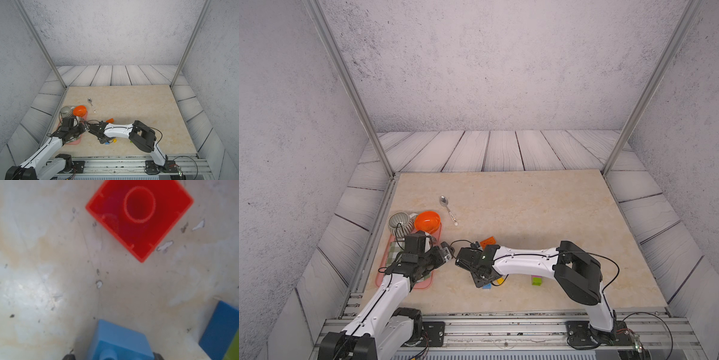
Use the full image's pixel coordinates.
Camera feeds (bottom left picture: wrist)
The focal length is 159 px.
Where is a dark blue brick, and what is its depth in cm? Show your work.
Position in the image: (219, 330)
Edge pixels: (208, 354), (233, 307)
Size in pixels = √((233 − 208)² + (354 − 307)²) = 53 px
Actual size ≈ 3.1 cm
Depth = focal length × actual size ÷ size in pixels = 159 × 3.1 ÷ 53 = 9.3 cm
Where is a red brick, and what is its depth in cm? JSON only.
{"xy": [139, 202], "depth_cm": 7.4}
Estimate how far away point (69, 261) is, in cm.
9.0
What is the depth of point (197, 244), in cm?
9.3
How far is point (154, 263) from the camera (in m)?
0.094
